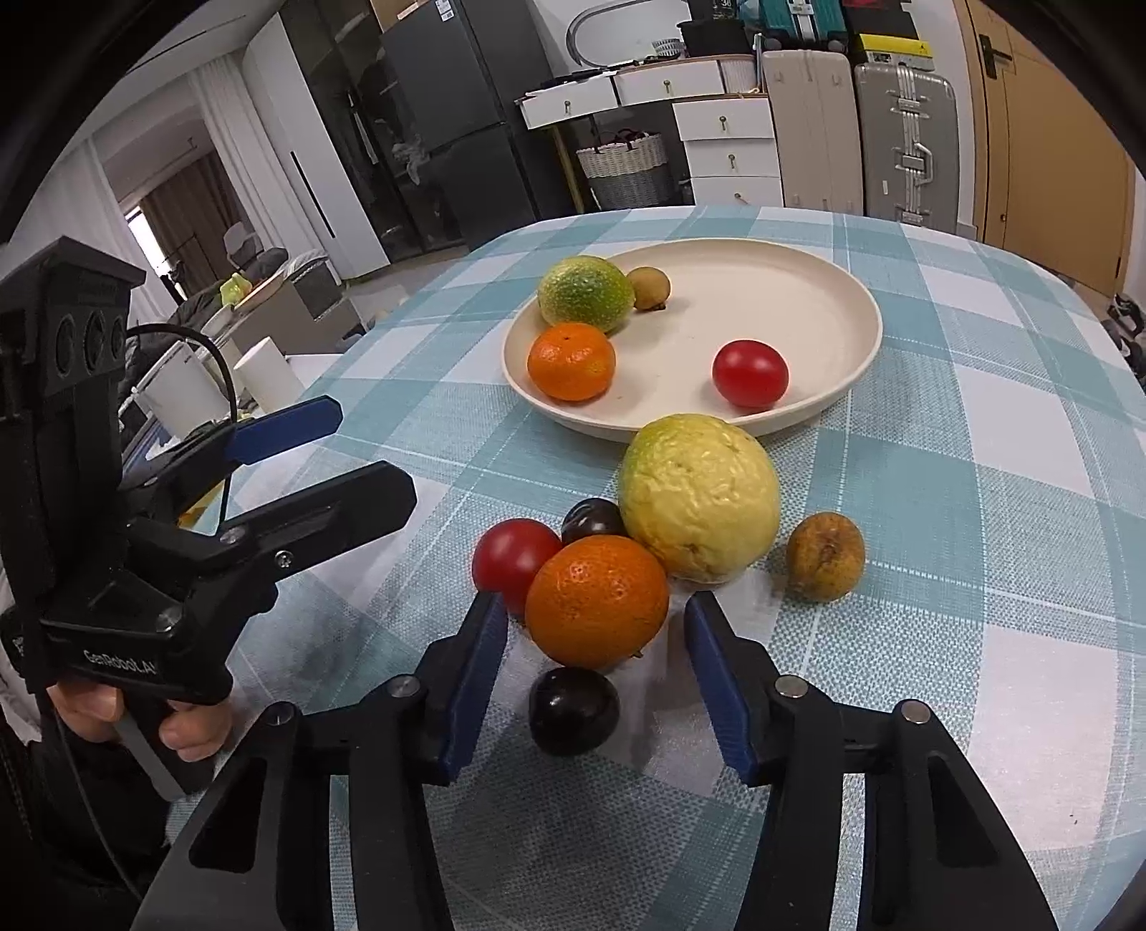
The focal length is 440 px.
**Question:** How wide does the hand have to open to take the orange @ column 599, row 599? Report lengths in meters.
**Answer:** 0.039 m wide.

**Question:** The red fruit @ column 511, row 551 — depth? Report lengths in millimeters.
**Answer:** 136 mm from the camera.

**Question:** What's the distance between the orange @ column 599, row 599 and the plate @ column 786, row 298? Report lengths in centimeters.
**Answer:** My estimate is 22.2 cm.

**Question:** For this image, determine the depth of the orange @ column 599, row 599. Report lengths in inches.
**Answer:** Approximately 4.2 in.

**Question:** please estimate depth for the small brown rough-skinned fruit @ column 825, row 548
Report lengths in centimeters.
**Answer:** About 11.2 cm.

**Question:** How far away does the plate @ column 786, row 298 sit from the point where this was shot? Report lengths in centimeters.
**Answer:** It's about 22.9 cm away.

